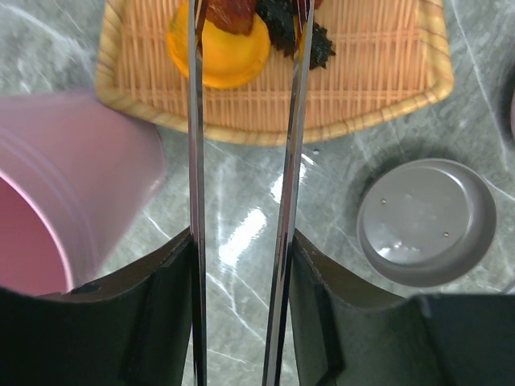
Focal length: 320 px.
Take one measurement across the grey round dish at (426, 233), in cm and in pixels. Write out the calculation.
True size: about 11.0 cm
Opposite edges: (365, 256), (488, 189)
Apparent size = sqrt((488 - 365)^2 + (256 - 189)^2) = 140 px
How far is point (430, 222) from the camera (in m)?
0.277
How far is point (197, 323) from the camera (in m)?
0.128
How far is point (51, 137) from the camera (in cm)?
13.0
